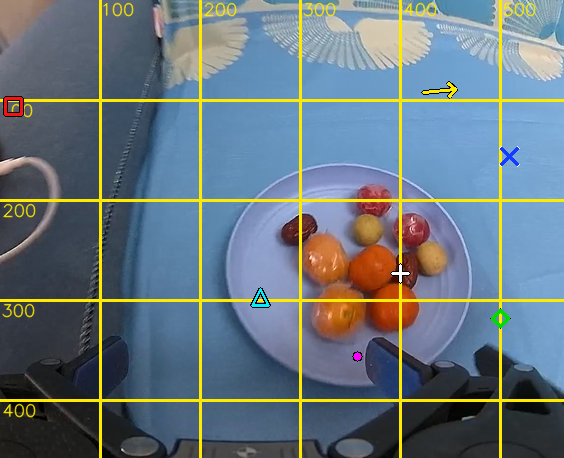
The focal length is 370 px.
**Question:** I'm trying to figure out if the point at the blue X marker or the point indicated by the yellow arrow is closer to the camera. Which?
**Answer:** The point at the blue X marker.

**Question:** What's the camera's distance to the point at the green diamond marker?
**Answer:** 26.4 cm.

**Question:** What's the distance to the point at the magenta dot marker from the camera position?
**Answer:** 25.4 cm.

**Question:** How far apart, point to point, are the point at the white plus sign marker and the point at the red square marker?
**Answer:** 34.8 cm.

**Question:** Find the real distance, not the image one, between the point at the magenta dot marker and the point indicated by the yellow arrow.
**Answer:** 39.0 cm.

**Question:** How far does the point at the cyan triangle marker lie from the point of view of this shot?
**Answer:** 28.0 cm.

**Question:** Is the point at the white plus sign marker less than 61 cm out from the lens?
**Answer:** Yep.

